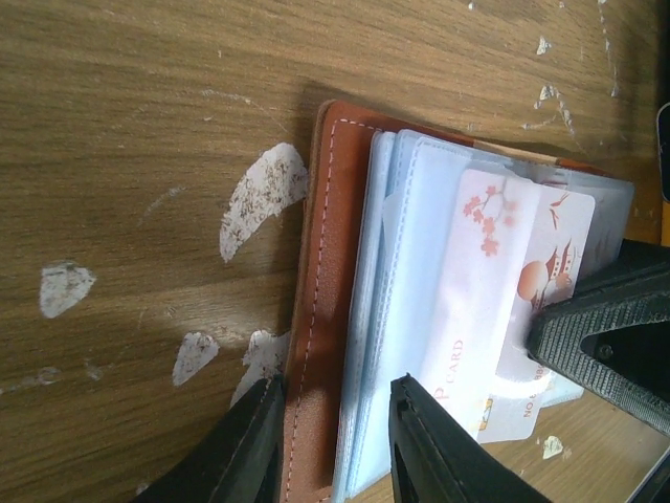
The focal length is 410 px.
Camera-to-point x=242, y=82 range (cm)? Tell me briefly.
Close to 7.8 centimeters.

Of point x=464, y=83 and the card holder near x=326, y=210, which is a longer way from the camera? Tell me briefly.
Point x=464, y=83 is the more distant one.

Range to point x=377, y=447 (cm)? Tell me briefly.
I'd say 10.7 centimeters.

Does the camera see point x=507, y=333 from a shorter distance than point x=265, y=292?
Nope.

